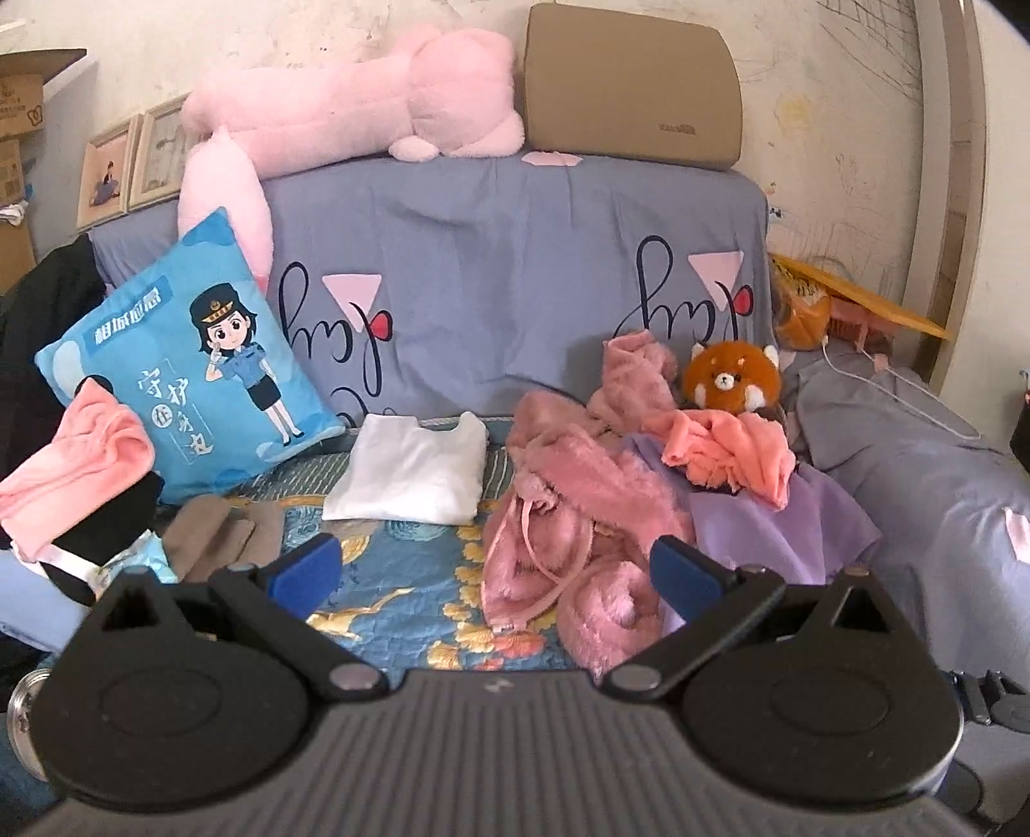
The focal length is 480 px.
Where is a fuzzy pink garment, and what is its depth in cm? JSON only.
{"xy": [720, 449], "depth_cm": 53.7}
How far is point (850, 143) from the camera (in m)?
0.701
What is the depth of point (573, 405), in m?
0.716
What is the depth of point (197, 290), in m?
0.594
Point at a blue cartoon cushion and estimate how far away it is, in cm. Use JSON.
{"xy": [187, 344], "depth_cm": 59.6}
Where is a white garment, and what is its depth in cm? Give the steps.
Position in the image: (405, 472)
Edge pixels: (349, 464), (483, 469)
Span in the image = sqrt((483 - 349)^2 + (469 - 464)^2) = 134 px
Actual span ≈ 19.8 cm
Distance from the camera = focal length * actual span / span in the image = 480 * 19.8 / 134 = 70.9 cm
